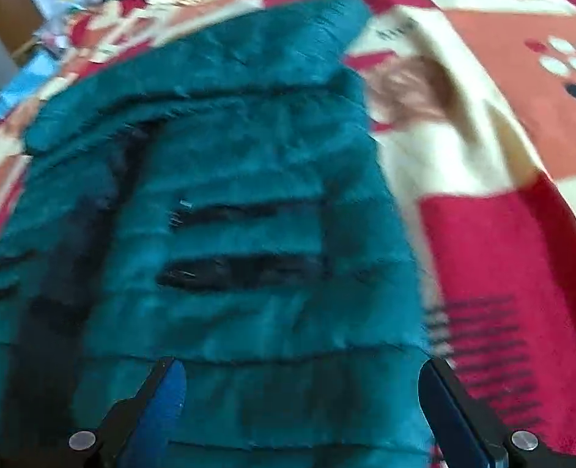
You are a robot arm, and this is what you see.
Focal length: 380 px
Q1. Find the distance between the spot at pixel (144, 15) and the camera. Answer in a sentence.
A1. From the viewpoint of this photo, the spot at pixel (144, 15) is 37.9 inches away.

Q2. how far away is the spot at pixel (369, 366) from the camera in this shot
Answer in a sentence.
A2. The spot at pixel (369, 366) appears at a camera distance of 5.9 inches.

Q3. Need depth of the spot at pixel (208, 377) from the camera. Answer in a sentence.
A3. The camera is separated from the spot at pixel (208, 377) by 6.8 inches.

Q4. Is the spot at pixel (65, 409) located more distant from the camera compared to the spot at pixel (474, 59)? Yes or no?
A4. No.

Q5. From the camera's point of view, which is nearer: the spot at pixel (268, 180) or the spot at pixel (564, 284)? Answer in a sentence.
A5. Measured from the camera, the closer of the spot at pixel (268, 180) and the spot at pixel (564, 284) is the spot at pixel (564, 284).

